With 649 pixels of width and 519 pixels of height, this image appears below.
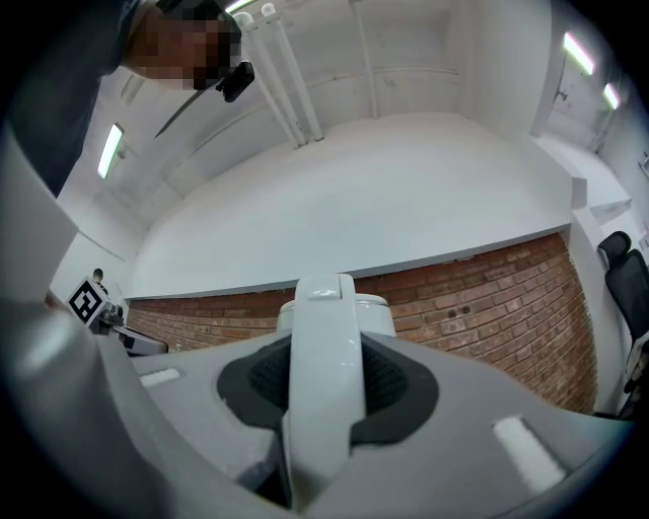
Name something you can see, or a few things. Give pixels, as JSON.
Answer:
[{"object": "kettle", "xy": [325, 329]}]

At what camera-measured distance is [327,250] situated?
0.658 m

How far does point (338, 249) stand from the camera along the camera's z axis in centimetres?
64.4

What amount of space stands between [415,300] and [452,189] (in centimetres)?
59.6

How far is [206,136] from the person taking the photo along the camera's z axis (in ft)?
3.990

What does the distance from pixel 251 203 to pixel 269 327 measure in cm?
85.5

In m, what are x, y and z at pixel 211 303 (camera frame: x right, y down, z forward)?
(-0.803, 0.308, 0.892)

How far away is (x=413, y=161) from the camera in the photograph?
0.777m

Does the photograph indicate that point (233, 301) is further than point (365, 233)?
Yes

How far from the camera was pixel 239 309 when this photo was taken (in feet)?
2.652

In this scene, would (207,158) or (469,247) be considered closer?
(469,247)

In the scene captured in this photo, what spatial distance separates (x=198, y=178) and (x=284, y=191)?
184.2 centimetres

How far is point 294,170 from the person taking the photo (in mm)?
1061

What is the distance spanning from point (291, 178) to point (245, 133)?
1.077 m

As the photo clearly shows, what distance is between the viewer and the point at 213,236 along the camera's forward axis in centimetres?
99.3

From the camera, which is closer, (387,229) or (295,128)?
(387,229)

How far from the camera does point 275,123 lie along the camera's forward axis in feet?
4.108

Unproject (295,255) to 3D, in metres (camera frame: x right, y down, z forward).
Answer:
(-0.148, -0.014, 0.693)
